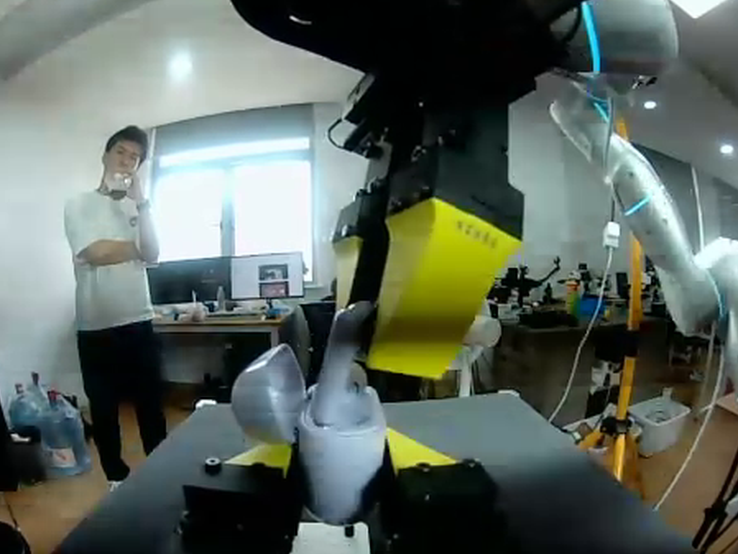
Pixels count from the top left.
**Which is at a greater distance from the camera, the spot at <472, 295> or the spot at <536, 518>? Tell me briefly.**
The spot at <536, 518> sits farther back.

**I want to know how far the spot at <229, 119> is from the camera. Tell me briefly.**
Maybe 110.0 inches.

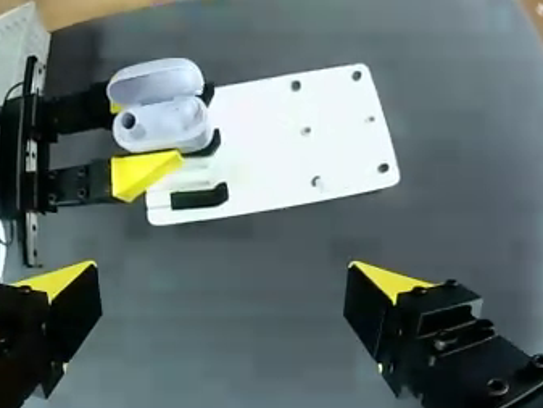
**Which is at a greater distance from the camera, the spot at <52, 173> or the spot at <266, 329>? Tell me briefly.**
The spot at <266, 329> sits farther back.

**I want to know how far the spot at <469, 116> is from the camera. Tell me briefly.**
Maybe 15.6 inches.

